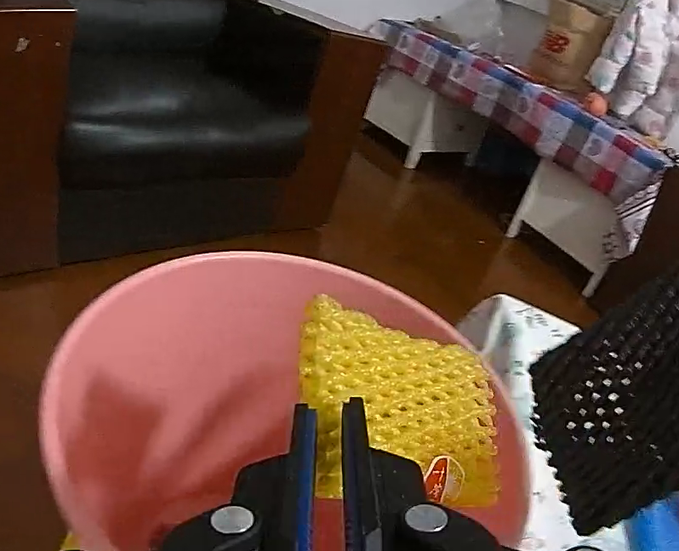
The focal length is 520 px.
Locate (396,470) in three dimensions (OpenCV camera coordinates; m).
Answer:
(0.011, 0.036, 0.092)

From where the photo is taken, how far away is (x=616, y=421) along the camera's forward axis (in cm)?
16.2

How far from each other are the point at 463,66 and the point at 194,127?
3.779 ft

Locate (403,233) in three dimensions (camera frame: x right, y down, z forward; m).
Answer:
(0.193, -0.127, 1.567)

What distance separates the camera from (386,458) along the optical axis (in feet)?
0.311

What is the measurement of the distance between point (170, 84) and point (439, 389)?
42.87 inches

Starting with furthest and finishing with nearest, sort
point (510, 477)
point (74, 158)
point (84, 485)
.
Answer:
1. point (74, 158)
2. point (510, 477)
3. point (84, 485)

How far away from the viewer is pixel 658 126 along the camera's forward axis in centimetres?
166.2

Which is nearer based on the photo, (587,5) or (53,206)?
(53,206)

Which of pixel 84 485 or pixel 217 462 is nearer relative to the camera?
pixel 84 485

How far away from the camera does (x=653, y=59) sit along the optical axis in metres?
1.457

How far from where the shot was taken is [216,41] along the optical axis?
1308 mm

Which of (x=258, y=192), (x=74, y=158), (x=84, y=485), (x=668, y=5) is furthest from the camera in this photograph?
(x=668, y=5)

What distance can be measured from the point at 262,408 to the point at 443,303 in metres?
1.034

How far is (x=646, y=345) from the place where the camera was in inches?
6.70

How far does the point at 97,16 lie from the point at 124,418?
1167 millimetres

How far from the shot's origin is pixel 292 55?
1.121m

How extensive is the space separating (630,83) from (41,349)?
189.9 centimetres

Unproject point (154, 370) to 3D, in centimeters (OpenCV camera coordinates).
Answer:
(-10.2, 5.2, 27.3)

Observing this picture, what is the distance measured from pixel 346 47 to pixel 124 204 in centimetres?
57.3

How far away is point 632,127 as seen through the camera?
1726 millimetres

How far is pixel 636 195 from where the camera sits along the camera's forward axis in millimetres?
1344

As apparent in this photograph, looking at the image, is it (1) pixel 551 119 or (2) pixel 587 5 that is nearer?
(1) pixel 551 119
